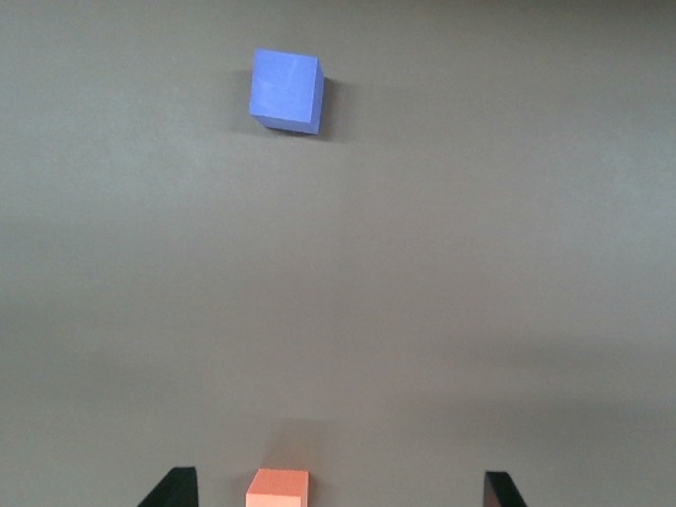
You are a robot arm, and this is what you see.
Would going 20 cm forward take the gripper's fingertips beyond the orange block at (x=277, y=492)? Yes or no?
No
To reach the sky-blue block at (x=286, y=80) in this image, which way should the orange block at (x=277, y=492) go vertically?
Up
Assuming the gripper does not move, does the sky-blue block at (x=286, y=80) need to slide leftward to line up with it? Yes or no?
No
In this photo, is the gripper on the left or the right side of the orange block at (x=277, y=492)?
Right
